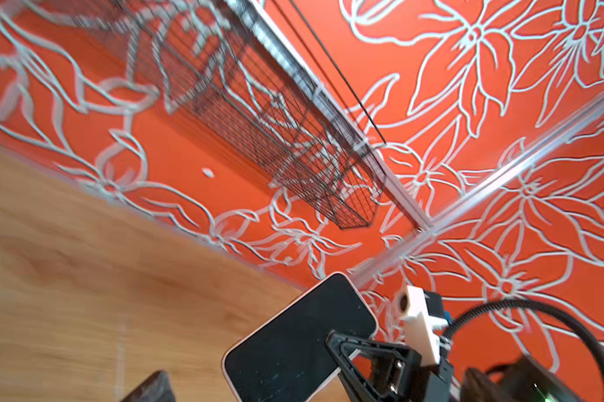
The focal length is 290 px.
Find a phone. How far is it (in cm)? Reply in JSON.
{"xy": [277, 366], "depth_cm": 25.3}
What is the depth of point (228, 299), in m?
0.607
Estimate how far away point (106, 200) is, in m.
0.528
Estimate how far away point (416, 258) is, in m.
0.868
